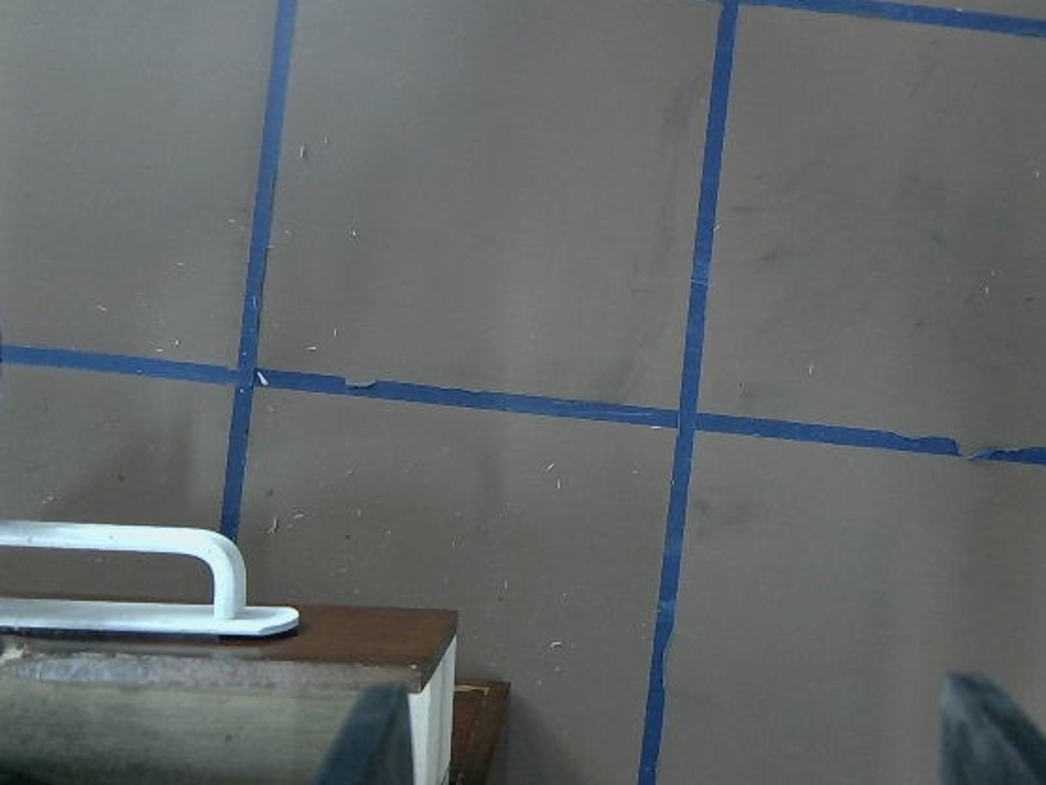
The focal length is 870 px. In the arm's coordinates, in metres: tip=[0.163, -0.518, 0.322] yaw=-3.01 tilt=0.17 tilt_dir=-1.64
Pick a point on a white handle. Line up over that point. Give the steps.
White handle: at (211, 547)
Where the gripper would land: (614, 525)
Error right in the image ≈ -0.168 m
Error up in the image ≈ 0.008 m, ignoring height (the point only appears below the landing spot because of the viewpoint)
Image right, in the arm's axes = (cos(yaw), sin(yaw)) = (cos(-3.01), sin(-3.01)) = (-0.991, -0.131)
Image up, in the arm's axes = (-sin(yaw), cos(yaw)) = (0.131, -0.991)
Move = error right × image right + error up × image up = -0.168 × (-0.991, -0.131) + 0.008 × (0.131, -0.991) = (0.168, 0.014) m
Goal = tip + move = (0.163, -0.518) + (0.168, 0.014) = (0.331, -0.504) m
Distance to move = √(0.168² + 0.014²) = 0.169 m
Lined up before the move (within 0.02 m)? 0.169 ≥ 0.02, so no
